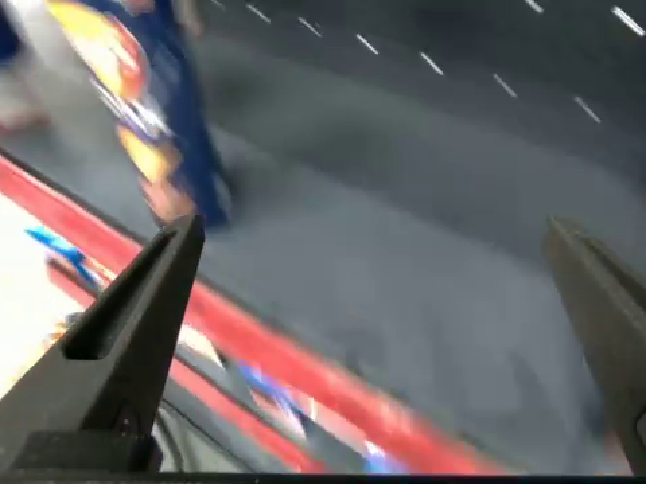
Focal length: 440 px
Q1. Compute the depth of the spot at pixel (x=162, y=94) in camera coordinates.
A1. About 11 inches.

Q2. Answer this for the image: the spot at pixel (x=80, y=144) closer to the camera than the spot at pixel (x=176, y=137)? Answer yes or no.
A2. No.

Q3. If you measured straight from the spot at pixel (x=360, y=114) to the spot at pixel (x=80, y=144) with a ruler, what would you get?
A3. About 11 inches.

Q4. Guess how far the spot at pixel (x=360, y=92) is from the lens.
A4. About 18 inches.

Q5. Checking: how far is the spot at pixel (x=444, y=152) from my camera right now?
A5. About 16 inches.

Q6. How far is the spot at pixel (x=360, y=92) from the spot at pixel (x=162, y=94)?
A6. About 10 inches.

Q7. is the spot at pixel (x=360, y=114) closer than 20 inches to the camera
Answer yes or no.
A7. Yes.

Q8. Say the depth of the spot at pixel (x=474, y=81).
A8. About 16 inches.

